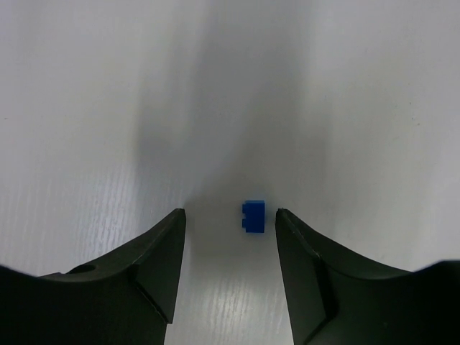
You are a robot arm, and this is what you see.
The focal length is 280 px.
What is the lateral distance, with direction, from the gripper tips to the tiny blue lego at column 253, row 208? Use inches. Probably 0.5 inches right.
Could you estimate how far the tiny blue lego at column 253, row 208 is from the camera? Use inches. I'd say 5.8 inches.
